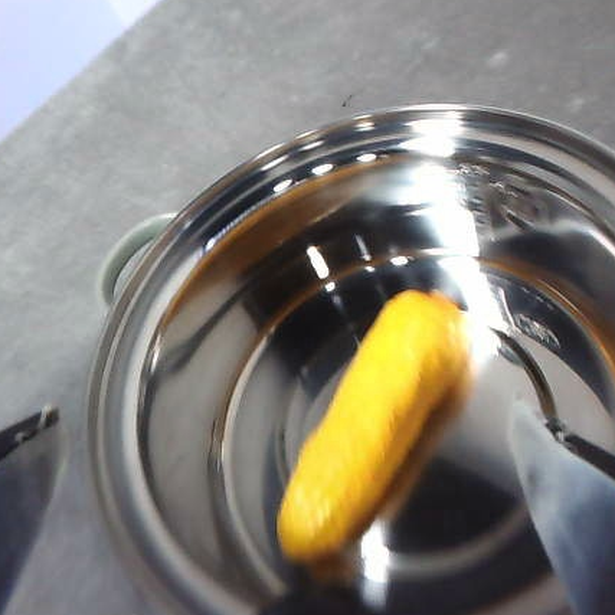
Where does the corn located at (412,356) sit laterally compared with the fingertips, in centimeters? Right 5.2cm.
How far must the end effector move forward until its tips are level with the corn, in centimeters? About 13.9cm.
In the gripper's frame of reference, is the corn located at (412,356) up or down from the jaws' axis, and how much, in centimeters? Down 5.3cm.
